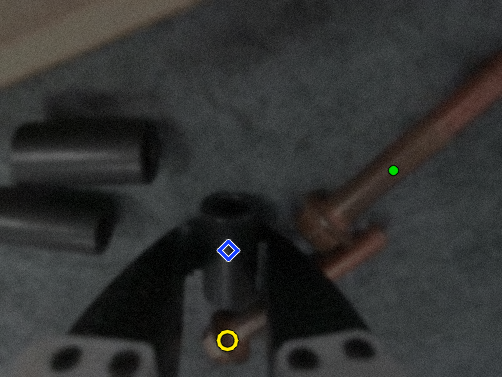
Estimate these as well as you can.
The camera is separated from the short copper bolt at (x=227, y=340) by 12 cm.
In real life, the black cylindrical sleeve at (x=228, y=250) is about 3 cm long.
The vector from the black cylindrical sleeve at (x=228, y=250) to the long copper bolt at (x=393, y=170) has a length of 5 cm.
